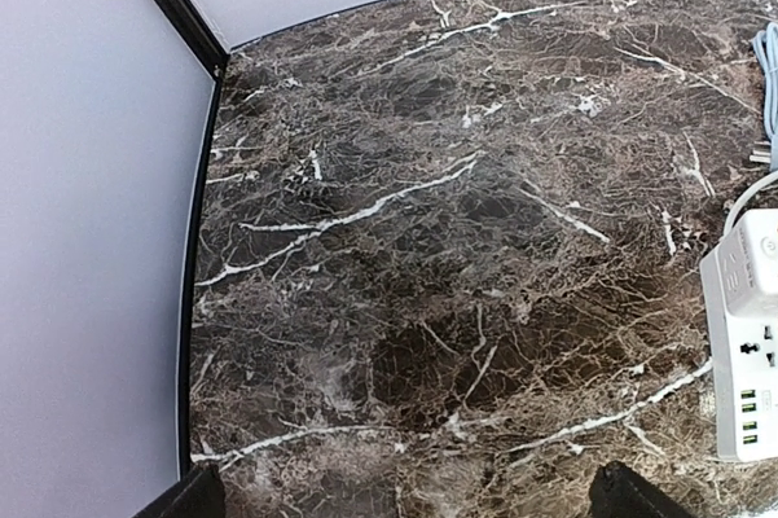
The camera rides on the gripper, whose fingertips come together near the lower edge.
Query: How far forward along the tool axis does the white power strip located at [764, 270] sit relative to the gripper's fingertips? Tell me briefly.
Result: 12 cm forward.
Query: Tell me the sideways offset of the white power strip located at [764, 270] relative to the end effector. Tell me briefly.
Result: About 21 cm right.
